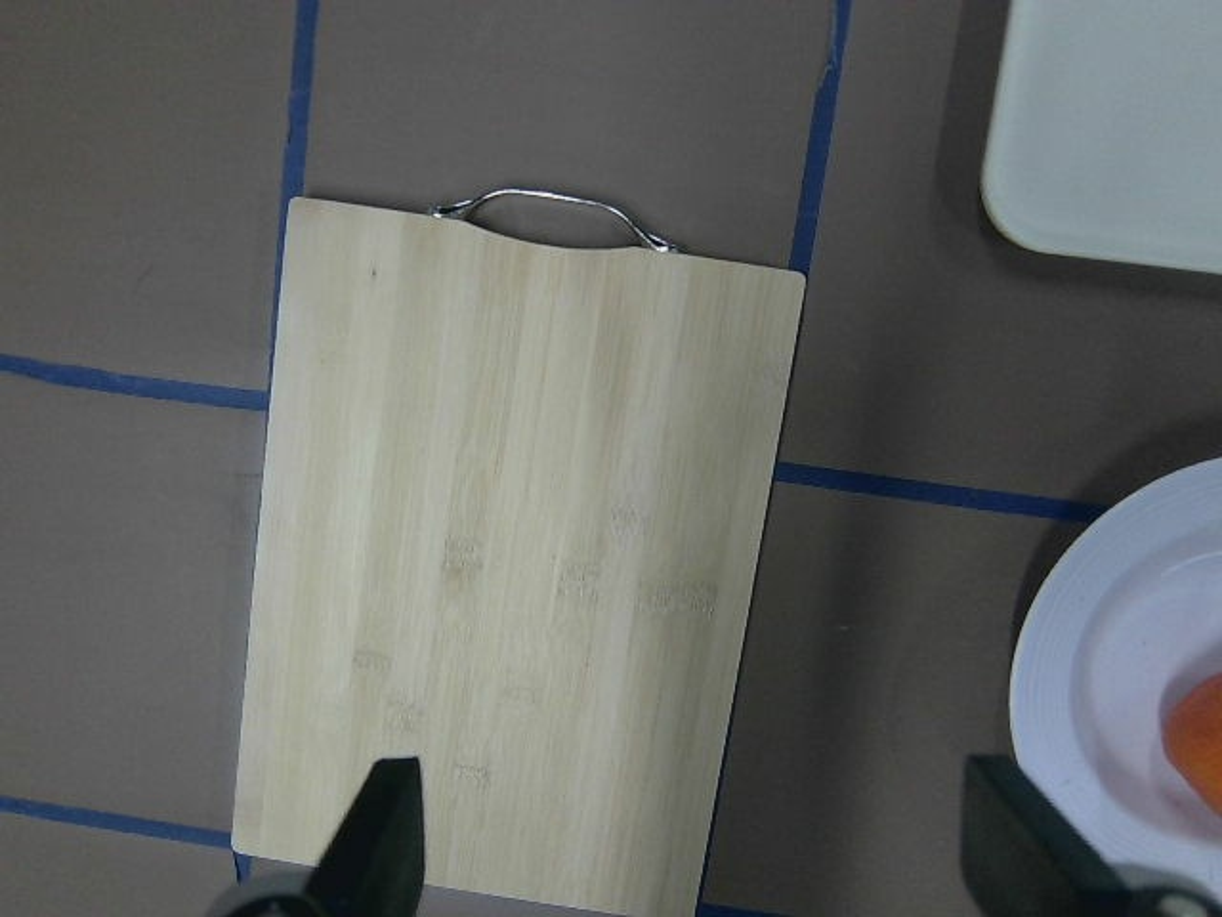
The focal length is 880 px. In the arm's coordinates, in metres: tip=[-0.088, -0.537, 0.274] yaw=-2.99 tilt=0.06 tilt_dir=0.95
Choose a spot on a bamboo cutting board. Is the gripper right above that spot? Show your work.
Bamboo cutting board: pixel (524, 434)
Going straight down, the gripper lands at: (664, 501)
Offset right in the picture ≈ -0.066 m
Offset up in the picture ≈ 0.032 m
Picture right, in the arm's axes = (cos(yaw), sin(yaw)) = (cos(-2.99), sin(-2.99)) = (-0.989, -0.151)
Picture up, in the arm's axes = (-sin(yaw), cos(yaw)) = (0.151, -0.989)
Move = offset right × picture right + offset up × picture up = -0.066 × (-0.989, -0.151) + 0.032 × (0.151, -0.989) = (0.070, -0.022) m
Target = tip + move = (-0.088, -0.537) + (0.070, -0.022) = (-0.018, -0.559) m
Length of the move = √(0.070² + (-0.022)²) = 0.073 m
Lined up (within 0.02 m)? 0.073 ≥ 0.02, so no
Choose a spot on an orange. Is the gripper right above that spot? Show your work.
Orange: pixel (1194, 721)
Going straight down, the gripper lands at: (664, 501)
Offset right in the picture ≈ 0.252 m
Offset up in the picture ≈ -0.107 m
Picture right, in the arm's axes = (cos(yaw), sin(yaw)) = (cos(-2.99), sin(-2.99)) = (-0.989, -0.151)
Picture up, in the arm's axes = (-sin(yaw), cos(yaw)) = (0.151, -0.989)
Move = offset right × picture right + offset up × picture up = 0.252 × (-0.989, -0.151) + (-0.107) × (0.151, -0.989) = (-0.265, 0.068) m
Target = tip + move = (-0.088, -0.537) + (-0.265, 0.068) = (-0.353, -0.469) m
Length of the move = √((-0.265)² + 0.068²) = 0.274 m
Lined up (within 0.02 m)? 0.274 ≥ 0.02, so no
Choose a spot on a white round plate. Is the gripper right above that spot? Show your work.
White round plate: pixel (1121, 631)
Going straight down, the gripper lands at: (664, 501)
Offset right in the picture ≈ 0.219 m
Offset up in the picture ≈ -0.065 m
Picture right, in the arm's axes = (cos(yaw), sin(yaw)) = (cos(-2.99), sin(-2.99)) = (-0.989, -0.151)
Picture up, in the arm's axes = (-sin(yaw), cos(yaw)) = (0.151, -0.989)
Move = offset right × picture right + offset up × picture up = 0.219 × (-0.989, -0.151) + (-0.065) × (0.151, -0.989) = (-0.226, 0.031) m
Target = tip + move = (-0.088, -0.537) + (-0.226, 0.031) = (-0.314, -0.506) m
Length of the move = √((-0.226)² + 0.031²) = 0.228 m
Lined up (within 0.02 m)? 0.228 ≥ 0.02, so no
